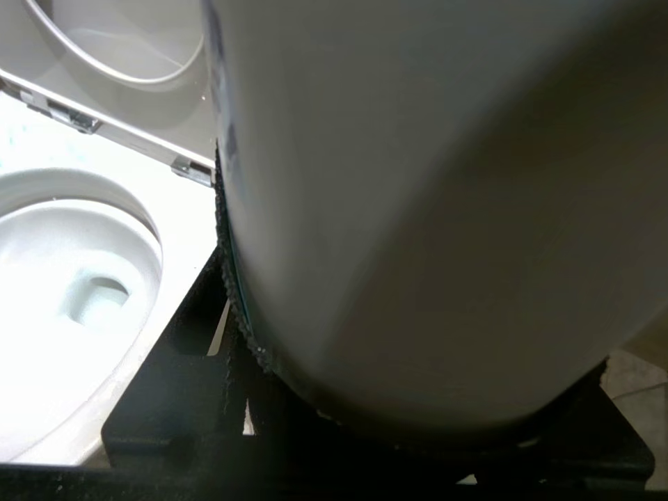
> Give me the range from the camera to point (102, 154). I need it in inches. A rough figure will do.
About 22 inches
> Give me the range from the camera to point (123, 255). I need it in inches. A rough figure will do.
About 25 inches
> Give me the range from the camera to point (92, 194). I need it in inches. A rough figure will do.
About 23 inches
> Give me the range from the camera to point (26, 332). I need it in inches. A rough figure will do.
About 23 inches
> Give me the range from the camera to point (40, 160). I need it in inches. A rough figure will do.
About 21 inches
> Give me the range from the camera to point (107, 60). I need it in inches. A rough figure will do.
About 19 inches
